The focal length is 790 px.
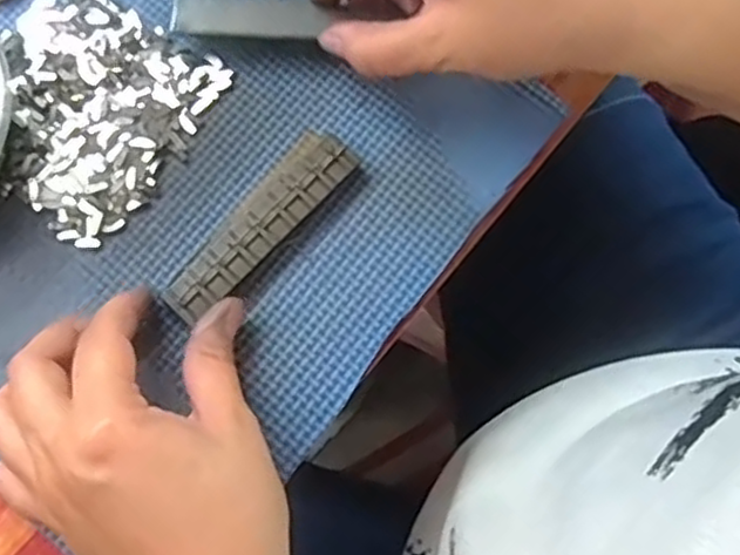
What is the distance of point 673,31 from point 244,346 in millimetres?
197

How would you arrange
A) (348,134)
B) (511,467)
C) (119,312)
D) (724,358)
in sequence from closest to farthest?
(119,312) → (348,134) → (511,467) → (724,358)

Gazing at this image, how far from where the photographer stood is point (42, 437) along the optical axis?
0.257 metres

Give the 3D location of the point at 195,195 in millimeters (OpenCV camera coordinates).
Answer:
(-76, -35, 333)

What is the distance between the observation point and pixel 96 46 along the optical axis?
0.335 metres

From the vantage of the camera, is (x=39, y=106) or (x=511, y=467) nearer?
(x=39, y=106)

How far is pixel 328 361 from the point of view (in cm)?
31.9

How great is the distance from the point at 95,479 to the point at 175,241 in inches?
4.54

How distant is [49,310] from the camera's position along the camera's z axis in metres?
0.313

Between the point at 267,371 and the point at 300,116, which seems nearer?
the point at 267,371

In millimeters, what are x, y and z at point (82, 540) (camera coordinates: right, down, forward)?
(-97, 88, 258)

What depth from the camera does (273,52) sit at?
13.73 inches

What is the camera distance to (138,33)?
1.127ft

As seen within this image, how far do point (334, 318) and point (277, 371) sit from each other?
0.106 ft

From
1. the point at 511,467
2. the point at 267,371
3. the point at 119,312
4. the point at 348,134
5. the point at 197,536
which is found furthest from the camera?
the point at 511,467

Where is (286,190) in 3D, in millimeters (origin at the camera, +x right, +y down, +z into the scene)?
(-35, -36, 324)

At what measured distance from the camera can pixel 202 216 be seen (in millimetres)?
332

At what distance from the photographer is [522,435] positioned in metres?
0.404

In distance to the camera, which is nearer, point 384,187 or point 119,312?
point 119,312

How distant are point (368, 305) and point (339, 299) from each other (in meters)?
0.012

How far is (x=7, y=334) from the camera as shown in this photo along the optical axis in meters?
0.310

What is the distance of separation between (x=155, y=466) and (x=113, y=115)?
6.28 inches

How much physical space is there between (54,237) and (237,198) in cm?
7.9
